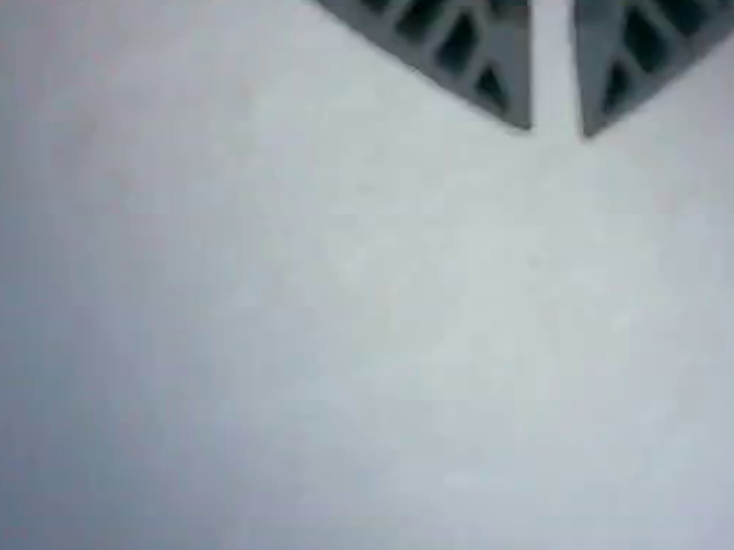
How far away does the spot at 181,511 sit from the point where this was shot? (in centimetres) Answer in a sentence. The estimated depth of the spot at 181,511 from the camera is 17.5 centimetres.
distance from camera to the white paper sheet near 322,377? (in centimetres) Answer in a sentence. The camera's distance to the white paper sheet near 322,377 comes out to 18.9 centimetres.
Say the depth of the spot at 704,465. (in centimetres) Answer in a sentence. The spot at 704,465 is at a depth of 16.8 centimetres.
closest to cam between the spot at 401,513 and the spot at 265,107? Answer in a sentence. Between the spot at 401,513 and the spot at 265,107, the one closer to the camera is the spot at 401,513.
